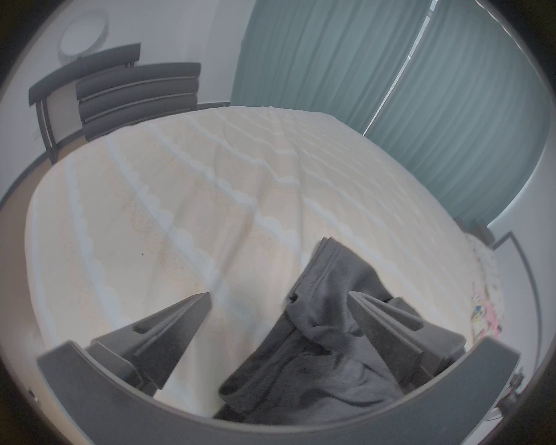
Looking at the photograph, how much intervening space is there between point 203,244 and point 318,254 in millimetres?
107

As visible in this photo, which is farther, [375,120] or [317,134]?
[375,120]

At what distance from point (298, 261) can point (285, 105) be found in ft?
5.94

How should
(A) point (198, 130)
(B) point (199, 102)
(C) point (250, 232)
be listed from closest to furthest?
(C) point (250, 232)
(A) point (198, 130)
(B) point (199, 102)

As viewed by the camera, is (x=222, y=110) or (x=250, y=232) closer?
(x=250, y=232)

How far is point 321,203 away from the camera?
0.674 feet

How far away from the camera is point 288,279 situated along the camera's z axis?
0.12 meters

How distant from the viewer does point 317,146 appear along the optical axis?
1.185 ft

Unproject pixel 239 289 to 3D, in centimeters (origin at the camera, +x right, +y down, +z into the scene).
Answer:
(-2.9, 5.1, 10.8)

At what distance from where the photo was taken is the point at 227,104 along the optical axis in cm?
163.4

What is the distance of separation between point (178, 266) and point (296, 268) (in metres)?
0.10

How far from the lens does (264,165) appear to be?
0.22 metres

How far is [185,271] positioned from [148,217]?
0.07 m

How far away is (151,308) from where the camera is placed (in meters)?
0.08

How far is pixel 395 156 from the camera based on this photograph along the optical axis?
42.22 inches

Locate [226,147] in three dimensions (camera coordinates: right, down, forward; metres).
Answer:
(-0.084, -0.123, 0.225)

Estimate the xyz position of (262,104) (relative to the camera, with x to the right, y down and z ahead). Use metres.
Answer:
(-0.170, -1.400, 1.500)

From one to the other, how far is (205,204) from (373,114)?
1.54m

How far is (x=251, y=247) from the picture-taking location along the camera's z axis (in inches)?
5.23

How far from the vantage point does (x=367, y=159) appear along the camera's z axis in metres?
0.47

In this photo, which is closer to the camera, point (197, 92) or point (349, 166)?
point (349, 166)

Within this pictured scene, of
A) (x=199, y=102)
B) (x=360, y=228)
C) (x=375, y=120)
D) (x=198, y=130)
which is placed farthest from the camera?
(x=199, y=102)

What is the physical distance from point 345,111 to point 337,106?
8.8 centimetres
